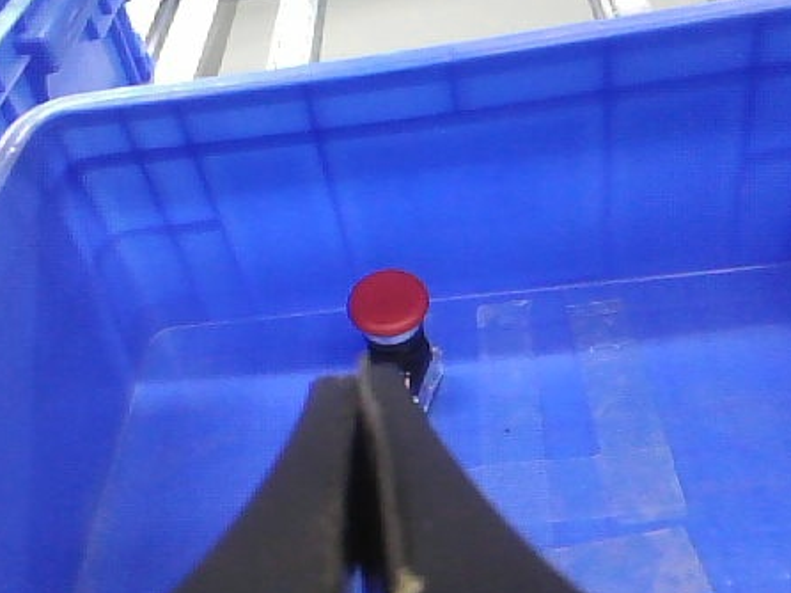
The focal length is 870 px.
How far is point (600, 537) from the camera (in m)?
0.388
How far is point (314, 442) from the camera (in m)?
0.092
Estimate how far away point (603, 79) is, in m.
0.402
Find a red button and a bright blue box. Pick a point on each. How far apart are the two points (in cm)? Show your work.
Red button: at (389, 302), depth ≈ 40.8 cm
Bright blue box: at (650, 210), depth ≈ 45.0 cm
Difference across the image ≈ 14.3 cm
Depth difference = 45.0 - 40.8 = 4.2 cm
Total distance = sqrt(difference across the image^2 + depth difference^2) = sqrt(14.3^2 + 4.2^2) = 14.9 cm
